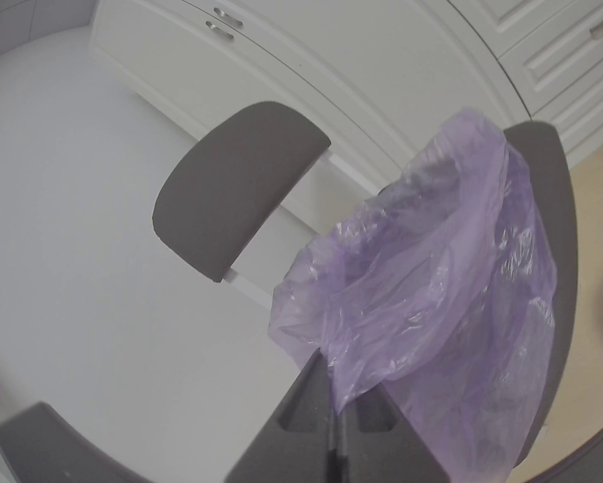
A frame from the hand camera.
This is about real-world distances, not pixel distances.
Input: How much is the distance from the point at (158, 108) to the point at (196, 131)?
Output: 200 millimeters.
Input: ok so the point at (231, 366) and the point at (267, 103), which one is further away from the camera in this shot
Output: The point at (231, 366).
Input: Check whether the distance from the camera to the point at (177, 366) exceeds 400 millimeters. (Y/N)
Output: Y.
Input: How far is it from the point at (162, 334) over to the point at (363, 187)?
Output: 706 millimeters.
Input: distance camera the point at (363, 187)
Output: 483 millimeters.
